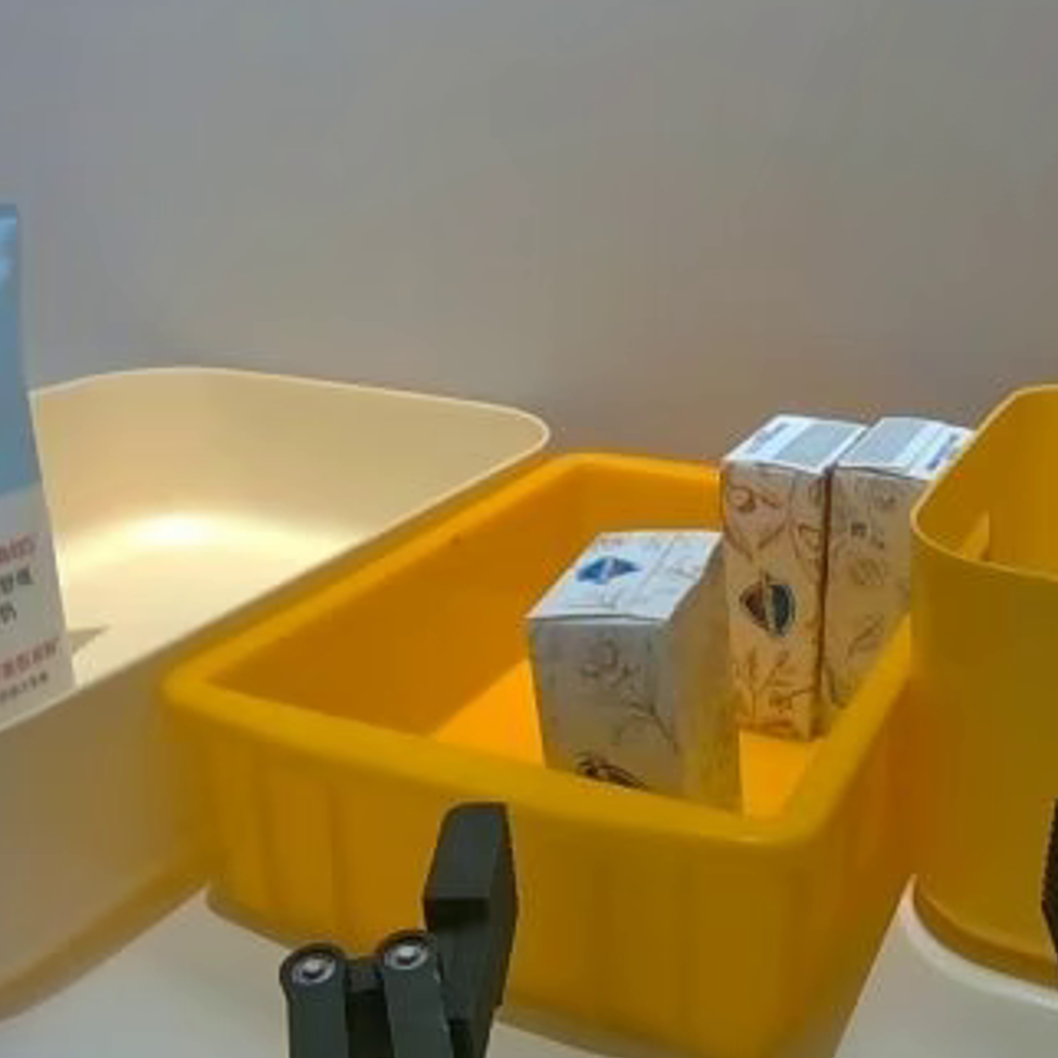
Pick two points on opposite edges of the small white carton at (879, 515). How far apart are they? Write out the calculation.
Physical size ≈ 9.7 cm
Opposite edges: (822, 681), (913, 418)
Size in the image = sqrt((913 - 822)^2 + (681 - 418)^2) = 278 px
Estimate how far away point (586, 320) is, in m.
0.54
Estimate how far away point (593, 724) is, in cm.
31.2
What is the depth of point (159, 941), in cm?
35.1
